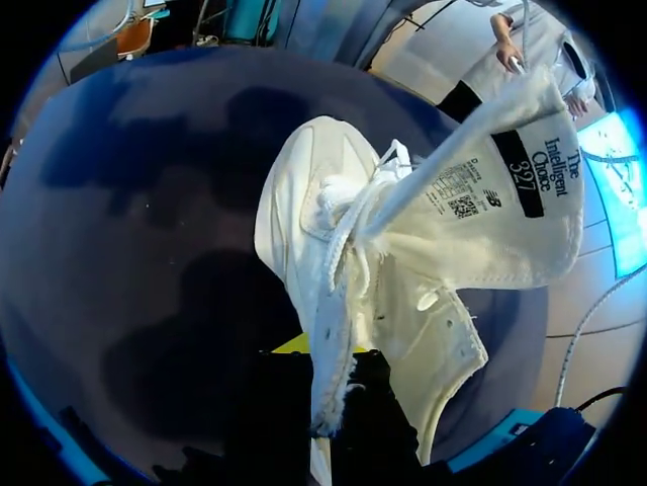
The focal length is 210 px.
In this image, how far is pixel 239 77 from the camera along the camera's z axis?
0.199m

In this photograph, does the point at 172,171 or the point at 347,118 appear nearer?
the point at 172,171

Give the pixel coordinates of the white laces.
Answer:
(355, 223)

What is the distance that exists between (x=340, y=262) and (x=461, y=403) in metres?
0.302

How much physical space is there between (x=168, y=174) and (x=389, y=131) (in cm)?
26.4

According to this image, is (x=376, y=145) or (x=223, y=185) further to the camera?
(x=376, y=145)

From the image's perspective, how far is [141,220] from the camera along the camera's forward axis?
138mm

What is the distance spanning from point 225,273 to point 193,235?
42 millimetres

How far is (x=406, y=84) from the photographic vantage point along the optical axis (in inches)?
63.54

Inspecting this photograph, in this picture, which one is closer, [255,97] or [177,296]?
[177,296]

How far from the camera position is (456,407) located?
185mm

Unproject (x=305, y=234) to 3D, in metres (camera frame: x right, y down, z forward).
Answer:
(-0.007, -0.006, 0.101)

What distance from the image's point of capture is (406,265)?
8.9cm

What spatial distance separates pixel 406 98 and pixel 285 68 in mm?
210

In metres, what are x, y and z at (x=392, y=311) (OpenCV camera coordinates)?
(0.034, 0.030, 0.095)

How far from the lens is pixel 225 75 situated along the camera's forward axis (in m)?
0.194

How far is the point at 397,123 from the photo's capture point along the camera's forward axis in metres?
0.254

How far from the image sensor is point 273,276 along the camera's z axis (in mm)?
163
